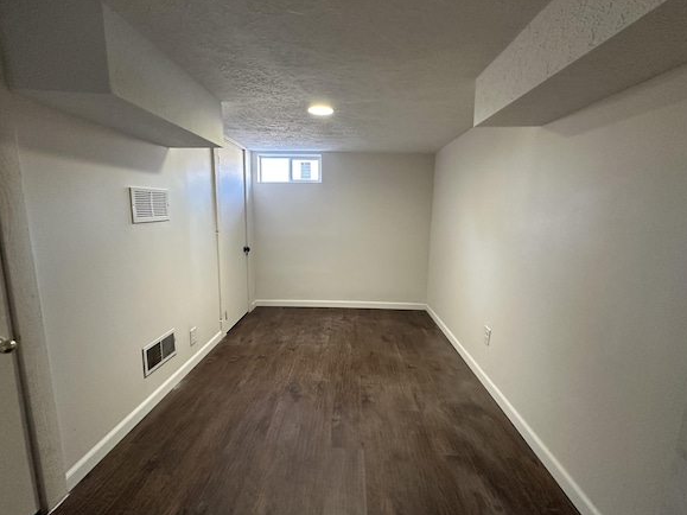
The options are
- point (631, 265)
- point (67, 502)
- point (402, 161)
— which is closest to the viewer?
point (631, 265)

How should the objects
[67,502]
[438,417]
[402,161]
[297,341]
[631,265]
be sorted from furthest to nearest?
[402,161] > [297,341] > [438,417] > [67,502] > [631,265]

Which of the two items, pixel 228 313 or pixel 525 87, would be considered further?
pixel 228 313

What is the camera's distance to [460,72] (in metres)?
1.66

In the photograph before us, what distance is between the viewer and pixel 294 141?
11.7 ft

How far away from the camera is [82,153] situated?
159 centimetres

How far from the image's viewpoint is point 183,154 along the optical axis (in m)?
2.57

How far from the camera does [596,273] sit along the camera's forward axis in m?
1.42

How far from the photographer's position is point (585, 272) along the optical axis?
1.49 m

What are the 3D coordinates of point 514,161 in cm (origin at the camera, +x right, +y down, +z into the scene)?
(120, -67, 219)

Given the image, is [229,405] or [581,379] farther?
[229,405]

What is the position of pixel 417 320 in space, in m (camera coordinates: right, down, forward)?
(0.99, 0.86, 4.17)

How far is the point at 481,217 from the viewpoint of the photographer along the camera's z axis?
2756 mm

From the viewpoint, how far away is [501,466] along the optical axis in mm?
1743

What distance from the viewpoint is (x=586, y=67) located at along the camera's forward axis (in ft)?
3.53

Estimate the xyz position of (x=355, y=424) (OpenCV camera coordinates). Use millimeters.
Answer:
(78, 1126, 2075)

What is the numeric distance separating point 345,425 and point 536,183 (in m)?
1.98

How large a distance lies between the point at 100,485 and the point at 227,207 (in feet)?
8.52

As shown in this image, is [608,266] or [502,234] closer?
[608,266]

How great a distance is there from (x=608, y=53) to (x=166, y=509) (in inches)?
99.6

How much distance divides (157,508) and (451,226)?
3.36m

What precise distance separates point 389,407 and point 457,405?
52 centimetres

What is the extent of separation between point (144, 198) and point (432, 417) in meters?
2.49
